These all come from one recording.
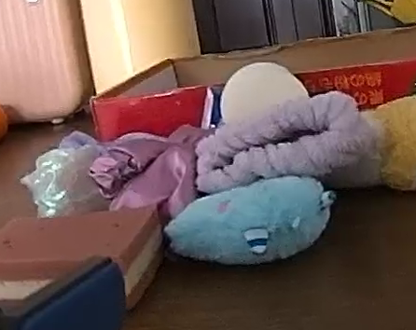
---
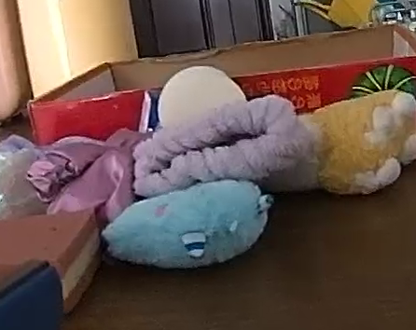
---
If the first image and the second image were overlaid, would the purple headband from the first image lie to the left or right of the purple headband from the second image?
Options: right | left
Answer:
right
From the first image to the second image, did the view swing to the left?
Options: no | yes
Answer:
no
